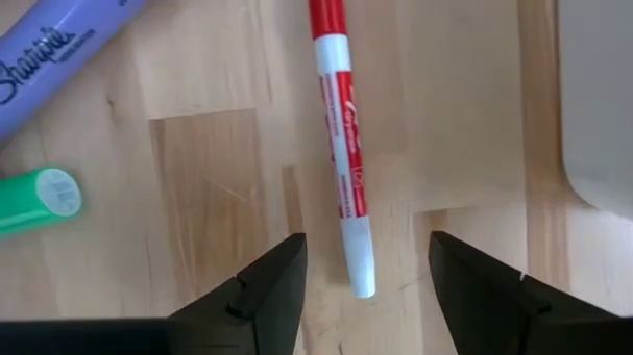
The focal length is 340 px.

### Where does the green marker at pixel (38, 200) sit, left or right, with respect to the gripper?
Pretty sure it's left.

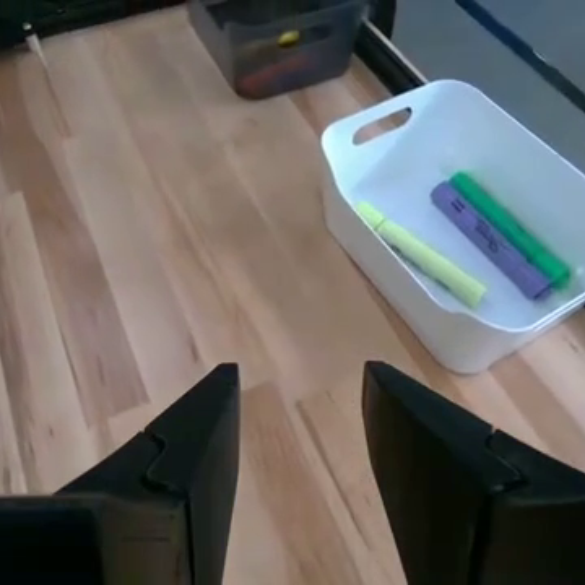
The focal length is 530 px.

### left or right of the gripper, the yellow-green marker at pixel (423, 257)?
Right for the yellow-green marker at pixel (423, 257).

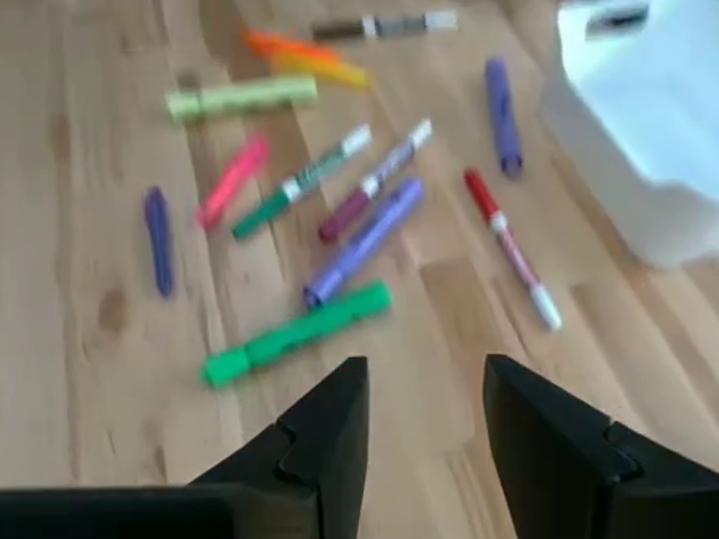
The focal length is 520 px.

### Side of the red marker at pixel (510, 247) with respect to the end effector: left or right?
The answer is right.

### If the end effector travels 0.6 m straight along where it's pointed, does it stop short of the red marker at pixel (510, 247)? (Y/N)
N.

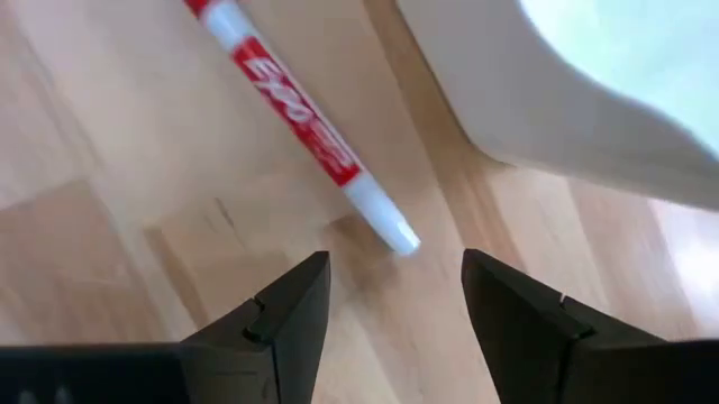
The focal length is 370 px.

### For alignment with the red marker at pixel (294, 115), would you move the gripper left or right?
My answer: left.

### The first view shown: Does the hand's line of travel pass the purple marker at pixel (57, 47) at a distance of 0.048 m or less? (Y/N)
N.

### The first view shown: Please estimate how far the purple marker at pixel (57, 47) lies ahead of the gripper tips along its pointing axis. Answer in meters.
The purple marker at pixel (57, 47): 0.012 m.

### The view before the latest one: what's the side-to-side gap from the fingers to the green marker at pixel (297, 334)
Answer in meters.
It comes to 0.062 m left.

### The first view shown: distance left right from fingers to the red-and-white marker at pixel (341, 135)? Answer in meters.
Roughly 0.010 m left.

